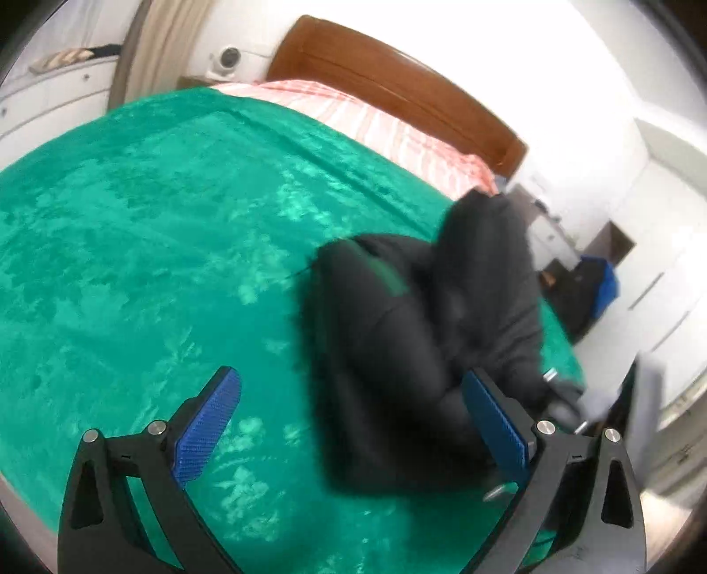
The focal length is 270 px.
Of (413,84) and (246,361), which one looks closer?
(246,361)

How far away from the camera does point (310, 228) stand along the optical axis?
1.390ft

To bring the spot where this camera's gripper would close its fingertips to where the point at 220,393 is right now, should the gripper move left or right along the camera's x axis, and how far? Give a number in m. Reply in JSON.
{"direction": "left", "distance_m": 0.048}

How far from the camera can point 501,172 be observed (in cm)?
165.4

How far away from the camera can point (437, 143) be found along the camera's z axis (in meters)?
1.484

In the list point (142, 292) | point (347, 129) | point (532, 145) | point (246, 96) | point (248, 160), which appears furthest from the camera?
point (532, 145)

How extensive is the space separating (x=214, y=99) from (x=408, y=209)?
2.533ft

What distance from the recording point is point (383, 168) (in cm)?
88.3

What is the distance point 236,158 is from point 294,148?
0.196 metres

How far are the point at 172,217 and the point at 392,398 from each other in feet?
1.114

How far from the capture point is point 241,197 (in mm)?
395

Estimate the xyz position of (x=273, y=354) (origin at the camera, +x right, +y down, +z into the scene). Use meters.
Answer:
(-0.074, 0.060, 0.255)

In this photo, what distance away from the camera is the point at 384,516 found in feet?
0.582

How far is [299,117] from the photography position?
2.737 ft

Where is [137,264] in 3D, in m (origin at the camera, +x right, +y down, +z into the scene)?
(-0.235, -0.032, 0.235)

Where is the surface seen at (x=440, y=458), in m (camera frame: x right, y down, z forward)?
(0.064, 0.117, 0.161)

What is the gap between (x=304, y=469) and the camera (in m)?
0.192

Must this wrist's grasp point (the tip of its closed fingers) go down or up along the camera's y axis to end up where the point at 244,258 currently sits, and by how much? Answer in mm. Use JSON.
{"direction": "up", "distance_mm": 77}

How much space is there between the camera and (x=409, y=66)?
128.7cm

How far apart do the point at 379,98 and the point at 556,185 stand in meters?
1.589

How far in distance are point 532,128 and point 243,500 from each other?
236.2cm

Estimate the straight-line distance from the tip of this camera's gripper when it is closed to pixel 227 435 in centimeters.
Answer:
13.7

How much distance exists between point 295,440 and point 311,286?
190 millimetres

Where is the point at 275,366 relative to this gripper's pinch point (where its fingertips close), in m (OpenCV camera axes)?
(-0.071, 0.035, 0.117)

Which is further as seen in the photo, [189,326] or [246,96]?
[246,96]

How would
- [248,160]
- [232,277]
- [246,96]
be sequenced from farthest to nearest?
[246,96] > [248,160] > [232,277]

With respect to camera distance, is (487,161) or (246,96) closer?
(246,96)
